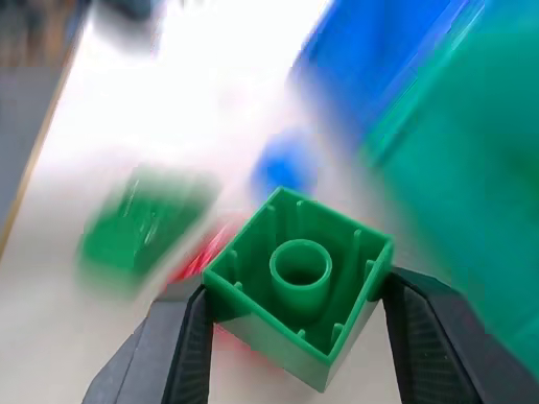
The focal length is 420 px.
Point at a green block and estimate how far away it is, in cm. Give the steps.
Pixel: (139, 224)
Opposite edges: (117, 199), (170, 247)
Apparent span = sqrt((170 - 117)^2 + (247 - 199)^2) = 72 px
Physical span: about 3.3 cm
Depth = focal length * physical span / apparent span = 420 * 3.3 / 72 = 19.2 cm
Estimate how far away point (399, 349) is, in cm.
8.6
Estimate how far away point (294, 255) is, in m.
0.10
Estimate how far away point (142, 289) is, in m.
0.17
